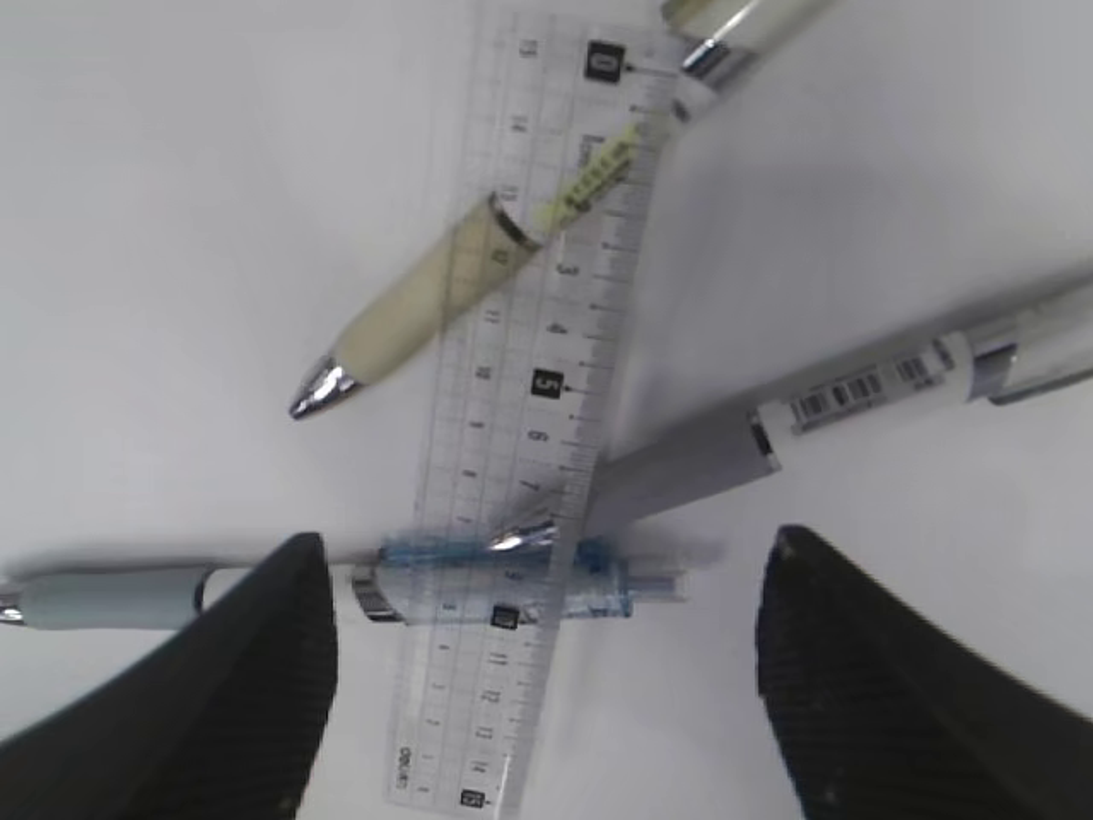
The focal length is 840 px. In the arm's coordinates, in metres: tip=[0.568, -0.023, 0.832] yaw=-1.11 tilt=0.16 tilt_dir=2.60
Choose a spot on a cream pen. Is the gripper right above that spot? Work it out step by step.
Cream pen: at (448, 291)
Going straight down, the gripper lands at: (558, 460)
Gap right in the image ≈ -0.018 m
Gap up in the image ≈ 0.029 m
Image right, in the arm's axes = (cos(yaw), sin(yaw)) = (cos(-1.11), sin(-1.11)) = (0.445, -0.896)
Image up, in the arm's axes = (-sin(yaw), cos(yaw)) = (0.896, 0.445)
Move = gap right * image right + gap up * image up = -0.018 * (0.445, -0.896) + 0.029 * (0.896, 0.445) = (0.018, 0.029) m
Goal = tip + move = (0.568, -0.023) + (0.018, 0.029) = (0.586, 0.006) m
Distance to move = sqrt(0.018^2 + 0.029^2) = 0.034 m
Lined up (within 0.02 m)? 0.034 >= 0.02, so no
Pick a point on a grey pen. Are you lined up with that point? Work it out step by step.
Grey pen: at (803, 419)
Going straight down, the gripper lands at: (558, 460)
Gap right in the image ≈ 0.040 m
Gap up in the image ≈ 0.008 m
Image right, in the arm's axes = (cos(yaw), sin(yaw)) = (cos(-1.11), sin(-1.11)) = (0.445, -0.896)
Image up, in the arm's axes = (-sin(yaw), cos(yaw)) = (0.896, 0.445)
Move = gap right * image right + gap up * image up = 0.040 * (0.445, -0.896) + 0.008 * (0.896, 0.445) = (0.025, -0.032) m
Goal = tip + move = (0.568, -0.023) + (0.025, -0.032) = (0.593, -0.055) m
Distance to move = sqrt(0.025^2 + (-0.032)^2) = 0.041 m
Lined up (within 0.02 m)? 0.041 >= 0.02, so no
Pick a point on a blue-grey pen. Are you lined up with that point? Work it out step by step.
Blue-grey pen: at (154, 595)
Going straight down, the gripper lands at: (558, 460)
Gap right in the image ≈ -0.081 m
Gap up in the image ≈ -0.039 m
Image right, in the arm's axes = (cos(yaw), sin(yaw)) = (cos(-1.11), sin(-1.11)) = (0.445, -0.896)
Image up, in the arm's axes = (-sin(yaw), cos(yaw)) = (0.896, 0.445)
Move = gap right * image right + gap up * image up = -0.081 * (0.445, -0.896) + (-0.039) * (0.896, 0.445) = (-0.071, 0.055) m
Goal = tip + move = (0.568, -0.023) + (-0.071, 0.055) = (0.497, 0.032) m
Distance to move = sqrt((-0.071)^2 + 0.055^2) = 0.090 m
Lined up (within 0.02 m)? 0.090 >= 0.02, so no
